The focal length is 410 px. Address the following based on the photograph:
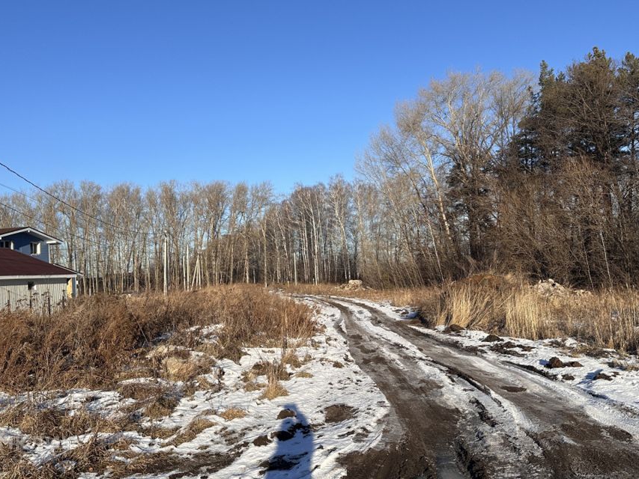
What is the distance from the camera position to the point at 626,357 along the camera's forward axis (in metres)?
7.38

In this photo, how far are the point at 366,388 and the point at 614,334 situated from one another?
5690mm

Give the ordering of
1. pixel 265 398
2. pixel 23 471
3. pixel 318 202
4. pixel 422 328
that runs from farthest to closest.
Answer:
pixel 318 202
pixel 422 328
pixel 265 398
pixel 23 471

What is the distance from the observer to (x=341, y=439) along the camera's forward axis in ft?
14.9

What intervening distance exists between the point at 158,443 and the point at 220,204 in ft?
173

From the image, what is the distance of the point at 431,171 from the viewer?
29.8m

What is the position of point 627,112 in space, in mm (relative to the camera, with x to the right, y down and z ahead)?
(15696, -6472, 20900)

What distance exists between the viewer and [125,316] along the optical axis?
29.1ft

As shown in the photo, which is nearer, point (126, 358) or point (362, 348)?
point (126, 358)

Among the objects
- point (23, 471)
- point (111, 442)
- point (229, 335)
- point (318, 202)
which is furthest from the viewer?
point (318, 202)

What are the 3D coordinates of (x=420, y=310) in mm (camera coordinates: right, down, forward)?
(3915, 2772, 15822)

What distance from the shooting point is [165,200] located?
55.9m

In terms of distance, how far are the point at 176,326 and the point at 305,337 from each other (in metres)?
3.33

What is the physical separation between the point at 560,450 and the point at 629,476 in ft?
1.99

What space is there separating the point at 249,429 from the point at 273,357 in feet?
12.2

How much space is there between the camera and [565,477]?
348cm

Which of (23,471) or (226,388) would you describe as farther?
(226,388)

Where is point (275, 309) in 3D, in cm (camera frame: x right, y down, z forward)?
(-134, 213, 1240)

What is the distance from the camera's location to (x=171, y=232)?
55745 mm

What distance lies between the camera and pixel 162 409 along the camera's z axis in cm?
549

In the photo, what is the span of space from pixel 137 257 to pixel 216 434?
5551cm

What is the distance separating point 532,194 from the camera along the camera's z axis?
20.6m

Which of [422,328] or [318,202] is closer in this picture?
[422,328]
